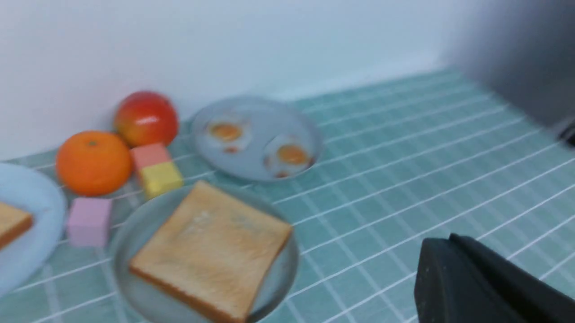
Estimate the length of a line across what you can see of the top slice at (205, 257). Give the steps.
True size ≈ 11.1 cm
Edge pixels: (183, 301), (236, 199)
Size in pixels = √((236 − 183)² + (301 − 199)²) = 115 px
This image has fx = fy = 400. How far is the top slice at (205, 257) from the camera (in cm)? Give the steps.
Depth = focal length × true size / size in pixels = 400 × 11.1 / 115 = 38.6 cm
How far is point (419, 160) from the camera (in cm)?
65.2
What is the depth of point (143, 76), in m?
0.510
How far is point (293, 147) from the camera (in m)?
0.583
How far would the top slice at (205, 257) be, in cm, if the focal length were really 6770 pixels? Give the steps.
Depth = focal length × true size / size in pixels = 6770 × 11.1 / 115 = 653.5 cm
